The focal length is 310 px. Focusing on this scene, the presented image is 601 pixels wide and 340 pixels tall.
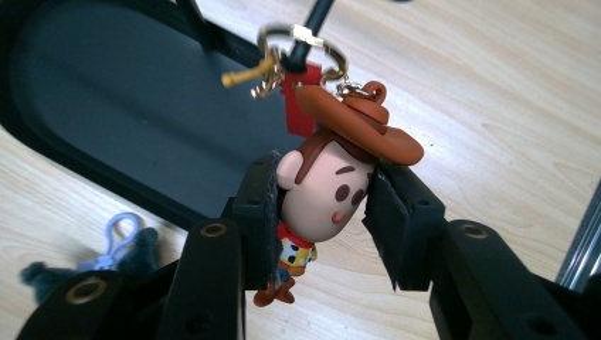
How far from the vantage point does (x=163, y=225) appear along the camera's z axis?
0.266m

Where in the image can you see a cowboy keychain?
(326, 194)

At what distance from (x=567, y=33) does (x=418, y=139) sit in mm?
175

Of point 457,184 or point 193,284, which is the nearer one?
point 193,284

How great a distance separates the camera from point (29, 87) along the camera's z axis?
26.3 centimetres

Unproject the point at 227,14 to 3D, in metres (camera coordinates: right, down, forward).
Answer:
(-0.065, -0.139, 0.275)

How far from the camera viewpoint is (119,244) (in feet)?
0.831

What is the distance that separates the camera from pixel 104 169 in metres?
0.263

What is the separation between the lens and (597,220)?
0.283 m

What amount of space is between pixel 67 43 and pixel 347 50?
24.5 centimetres

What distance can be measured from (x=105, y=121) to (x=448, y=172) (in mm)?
305

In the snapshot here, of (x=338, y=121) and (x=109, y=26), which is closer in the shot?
(x=338, y=121)

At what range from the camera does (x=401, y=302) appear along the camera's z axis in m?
0.271

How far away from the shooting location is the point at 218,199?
266mm

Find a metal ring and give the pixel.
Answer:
(301,34)

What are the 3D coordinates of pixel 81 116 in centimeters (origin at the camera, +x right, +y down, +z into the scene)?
(-18.8, -4.6, 26.4)

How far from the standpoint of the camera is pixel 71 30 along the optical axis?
26.5 centimetres

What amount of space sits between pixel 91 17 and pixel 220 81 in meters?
0.124

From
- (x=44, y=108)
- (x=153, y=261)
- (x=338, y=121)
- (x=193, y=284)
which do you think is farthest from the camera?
(x=44, y=108)
